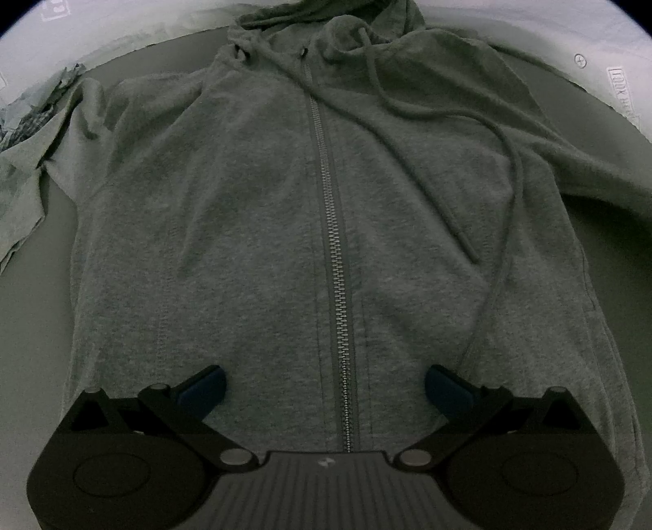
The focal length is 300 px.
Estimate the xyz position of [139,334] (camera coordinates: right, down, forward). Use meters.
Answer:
(-0.116, 0.024, 0.161)

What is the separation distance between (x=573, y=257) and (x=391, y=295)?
0.518 feet

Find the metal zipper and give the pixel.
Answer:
[332, 228]

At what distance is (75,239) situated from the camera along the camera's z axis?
0.593 feet

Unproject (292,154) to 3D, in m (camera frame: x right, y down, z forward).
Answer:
(-0.025, -0.104, 0.204)

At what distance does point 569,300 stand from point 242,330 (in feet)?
0.72

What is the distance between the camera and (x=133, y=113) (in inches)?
9.13

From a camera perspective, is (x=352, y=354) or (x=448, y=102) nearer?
(x=352, y=354)

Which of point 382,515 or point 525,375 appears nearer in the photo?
point 382,515

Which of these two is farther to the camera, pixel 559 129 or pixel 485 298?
pixel 559 129

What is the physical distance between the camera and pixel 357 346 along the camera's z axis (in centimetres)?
15.7

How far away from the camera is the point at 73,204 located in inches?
7.70

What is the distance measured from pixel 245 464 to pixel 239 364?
103 millimetres

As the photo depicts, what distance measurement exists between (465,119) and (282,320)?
22.9 cm

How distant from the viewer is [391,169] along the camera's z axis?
0.642ft

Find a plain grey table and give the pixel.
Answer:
[36, 326]

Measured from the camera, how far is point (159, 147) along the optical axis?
21.0cm

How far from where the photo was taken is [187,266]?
0.576 ft

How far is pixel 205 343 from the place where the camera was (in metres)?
0.16
